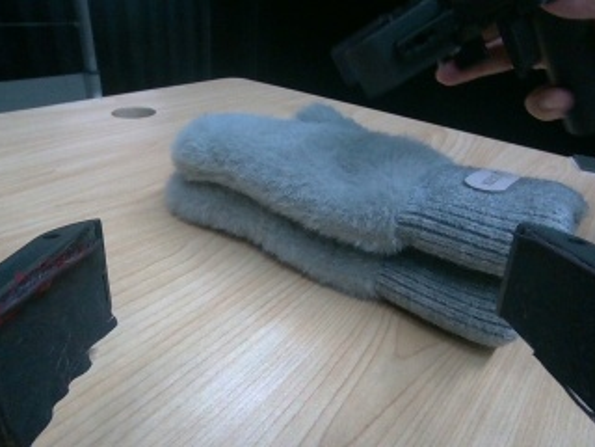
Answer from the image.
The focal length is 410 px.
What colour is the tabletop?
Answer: The tabletop is a light wood colour.
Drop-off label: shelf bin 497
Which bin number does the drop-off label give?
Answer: The label gives bin number 497.
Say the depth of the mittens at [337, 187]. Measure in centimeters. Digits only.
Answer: 19.5
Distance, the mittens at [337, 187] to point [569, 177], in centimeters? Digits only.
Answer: 30.0
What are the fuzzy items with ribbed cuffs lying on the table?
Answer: A pair of mittens
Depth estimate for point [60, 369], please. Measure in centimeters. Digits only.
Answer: 6.8
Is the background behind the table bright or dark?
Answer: The background behind the table is mostly dark.
